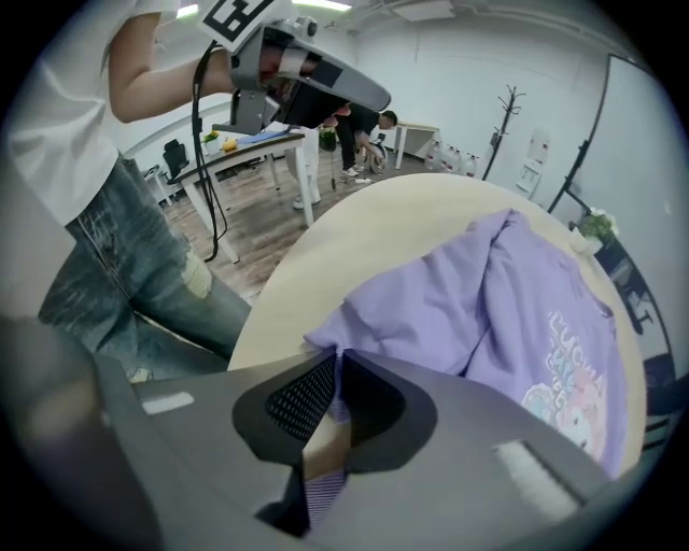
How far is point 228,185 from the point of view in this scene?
2.290 meters

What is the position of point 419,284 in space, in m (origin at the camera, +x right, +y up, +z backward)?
(0.066, -0.012, -0.130)

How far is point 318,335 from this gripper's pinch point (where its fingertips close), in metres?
0.020

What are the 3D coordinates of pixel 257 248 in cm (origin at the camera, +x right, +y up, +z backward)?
(-70.7, 19.3, -128.4)

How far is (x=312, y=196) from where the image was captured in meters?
1.572

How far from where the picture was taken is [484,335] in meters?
0.105

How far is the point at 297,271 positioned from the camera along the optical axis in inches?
6.33

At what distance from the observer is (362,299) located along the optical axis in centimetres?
11.8

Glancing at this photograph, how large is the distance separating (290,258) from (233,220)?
6.288ft

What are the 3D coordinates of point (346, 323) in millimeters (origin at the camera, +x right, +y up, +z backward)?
(3, -38, -115)

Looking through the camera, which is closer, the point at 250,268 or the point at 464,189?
the point at 464,189

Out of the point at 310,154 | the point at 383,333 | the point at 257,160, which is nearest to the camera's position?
the point at 383,333

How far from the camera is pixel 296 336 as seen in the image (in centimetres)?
12.1

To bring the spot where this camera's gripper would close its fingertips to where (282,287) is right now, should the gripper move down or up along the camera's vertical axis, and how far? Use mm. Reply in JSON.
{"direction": "up", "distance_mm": 37}

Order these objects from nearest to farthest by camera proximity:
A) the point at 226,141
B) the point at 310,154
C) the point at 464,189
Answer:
1. the point at 464,189
2. the point at 226,141
3. the point at 310,154

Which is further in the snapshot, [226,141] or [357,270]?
[226,141]

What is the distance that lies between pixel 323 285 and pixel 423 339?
0.095m

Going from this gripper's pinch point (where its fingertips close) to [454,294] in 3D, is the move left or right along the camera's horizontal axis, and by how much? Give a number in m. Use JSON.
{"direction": "right", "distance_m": 0.105}

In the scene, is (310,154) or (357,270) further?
(310,154)

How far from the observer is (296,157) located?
36.74 inches

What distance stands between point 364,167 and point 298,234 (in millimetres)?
1881

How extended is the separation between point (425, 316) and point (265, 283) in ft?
3.654

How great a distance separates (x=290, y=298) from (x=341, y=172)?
2.653m

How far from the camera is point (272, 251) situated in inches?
49.22

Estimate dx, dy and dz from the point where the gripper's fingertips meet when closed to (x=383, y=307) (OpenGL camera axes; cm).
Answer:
(3.8, 2.6, -1.0)

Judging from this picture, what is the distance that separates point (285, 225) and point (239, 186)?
1624 millimetres

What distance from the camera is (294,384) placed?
6.5cm
